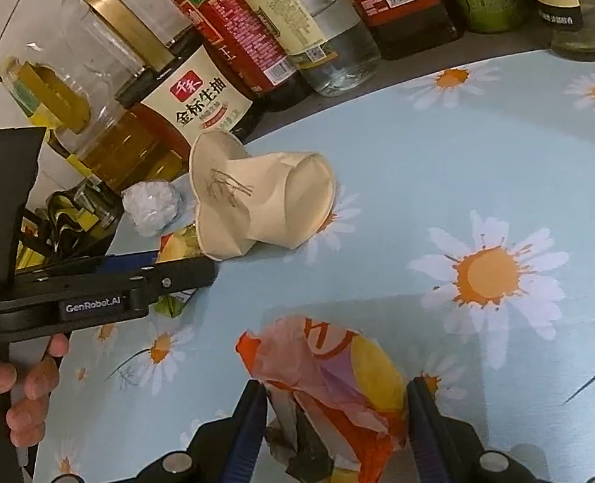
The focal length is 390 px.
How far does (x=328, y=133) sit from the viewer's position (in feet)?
0.89

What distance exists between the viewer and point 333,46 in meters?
0.26

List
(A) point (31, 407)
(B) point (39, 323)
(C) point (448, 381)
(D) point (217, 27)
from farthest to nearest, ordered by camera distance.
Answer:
(D) point (217, 27) > (A) point (31, 407) > (B) point (39, 323) > (C) point (448, 381)

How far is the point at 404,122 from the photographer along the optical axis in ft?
0.75

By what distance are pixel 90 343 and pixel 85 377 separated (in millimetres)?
37

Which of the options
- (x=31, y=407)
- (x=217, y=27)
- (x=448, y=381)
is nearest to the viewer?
(x=448, y=381)

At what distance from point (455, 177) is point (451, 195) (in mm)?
12

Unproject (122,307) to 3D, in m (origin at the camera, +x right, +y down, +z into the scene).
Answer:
(-0.085, 0.029, 0.171)

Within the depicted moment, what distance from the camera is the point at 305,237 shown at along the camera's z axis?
8.17 inches

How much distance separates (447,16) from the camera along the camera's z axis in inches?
9.62

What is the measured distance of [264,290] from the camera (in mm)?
211

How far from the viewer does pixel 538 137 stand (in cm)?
16.2

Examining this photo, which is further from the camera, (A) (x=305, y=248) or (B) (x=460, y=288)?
(A) (x=305, y=248)

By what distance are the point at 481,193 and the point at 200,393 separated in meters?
0.18

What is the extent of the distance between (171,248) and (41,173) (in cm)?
55.4

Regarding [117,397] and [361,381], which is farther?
[117,397]

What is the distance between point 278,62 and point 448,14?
143 mm

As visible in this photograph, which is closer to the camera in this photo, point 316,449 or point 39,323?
point 316,449

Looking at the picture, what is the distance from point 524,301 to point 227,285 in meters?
0.17

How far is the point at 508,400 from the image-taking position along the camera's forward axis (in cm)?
10.7

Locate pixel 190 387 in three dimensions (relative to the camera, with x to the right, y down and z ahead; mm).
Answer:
(-63, 81, 203)

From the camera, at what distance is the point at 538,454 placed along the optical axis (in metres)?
0.09

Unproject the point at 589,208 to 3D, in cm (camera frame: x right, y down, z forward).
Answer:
(11.9, -1.8, 12.6)
